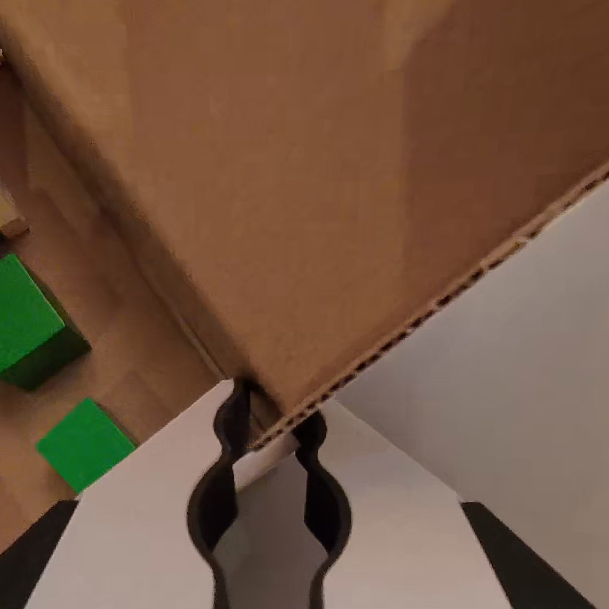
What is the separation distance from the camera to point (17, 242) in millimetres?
188

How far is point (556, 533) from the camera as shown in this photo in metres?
0.173

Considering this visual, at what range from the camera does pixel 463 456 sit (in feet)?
0.585

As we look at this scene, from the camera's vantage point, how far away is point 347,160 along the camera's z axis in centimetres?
12.0

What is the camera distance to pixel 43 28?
15.7cm

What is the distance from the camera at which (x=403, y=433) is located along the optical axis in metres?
0.180

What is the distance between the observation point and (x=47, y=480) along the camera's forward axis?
16.7cm

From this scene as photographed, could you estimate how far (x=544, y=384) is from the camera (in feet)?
0.614
